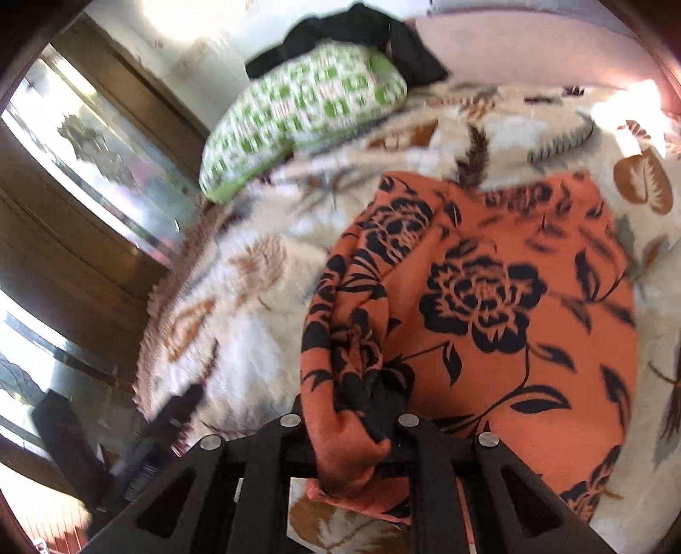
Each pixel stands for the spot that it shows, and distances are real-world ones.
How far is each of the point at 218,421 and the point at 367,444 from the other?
26.1 cm

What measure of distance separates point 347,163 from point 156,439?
0.42m

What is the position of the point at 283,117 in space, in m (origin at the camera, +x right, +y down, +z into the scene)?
(-0.116, -0.340, 0.392)

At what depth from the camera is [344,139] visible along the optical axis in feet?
1.47

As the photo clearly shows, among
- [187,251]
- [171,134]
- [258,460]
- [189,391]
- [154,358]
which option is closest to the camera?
[258,460]

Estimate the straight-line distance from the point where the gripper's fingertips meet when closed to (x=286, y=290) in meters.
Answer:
0.19

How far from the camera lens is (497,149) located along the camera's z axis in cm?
26.6

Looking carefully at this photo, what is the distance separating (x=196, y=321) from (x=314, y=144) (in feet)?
1.31

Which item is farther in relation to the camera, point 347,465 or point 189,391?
point 189,391

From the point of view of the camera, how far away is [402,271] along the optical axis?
14.2 cm

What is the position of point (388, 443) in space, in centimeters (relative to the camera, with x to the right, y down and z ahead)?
(1.4, 4.5, 7.3)

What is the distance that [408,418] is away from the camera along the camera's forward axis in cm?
8.4

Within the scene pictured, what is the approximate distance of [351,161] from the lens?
1.234ft

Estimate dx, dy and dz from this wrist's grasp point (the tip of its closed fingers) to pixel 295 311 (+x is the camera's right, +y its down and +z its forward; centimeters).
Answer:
(-5.5, -2.4, 14.8)

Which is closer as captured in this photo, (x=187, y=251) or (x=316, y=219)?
(x=316, y=219)

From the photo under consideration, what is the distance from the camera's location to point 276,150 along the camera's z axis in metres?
0.45

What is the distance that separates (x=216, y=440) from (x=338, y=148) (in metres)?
0.49

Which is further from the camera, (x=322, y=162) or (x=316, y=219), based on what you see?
(x=322, y=162)

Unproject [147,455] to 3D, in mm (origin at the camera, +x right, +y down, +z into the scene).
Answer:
(-111, 87, 95)

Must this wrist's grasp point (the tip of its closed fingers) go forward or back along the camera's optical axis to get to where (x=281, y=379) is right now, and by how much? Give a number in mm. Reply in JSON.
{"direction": "forward", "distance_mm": 113}

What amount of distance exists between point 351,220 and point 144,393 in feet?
1.67

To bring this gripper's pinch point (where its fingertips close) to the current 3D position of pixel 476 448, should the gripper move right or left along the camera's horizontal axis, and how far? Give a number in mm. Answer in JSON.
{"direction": "right", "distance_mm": 40}

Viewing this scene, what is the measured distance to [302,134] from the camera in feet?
1.39

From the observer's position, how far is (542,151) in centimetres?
23.0

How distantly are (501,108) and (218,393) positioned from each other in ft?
2.00

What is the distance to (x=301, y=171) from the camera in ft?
1.43

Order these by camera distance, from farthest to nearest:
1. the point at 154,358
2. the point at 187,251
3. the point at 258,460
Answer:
the point at 187,251, the point at 154,358, the point at 258,460
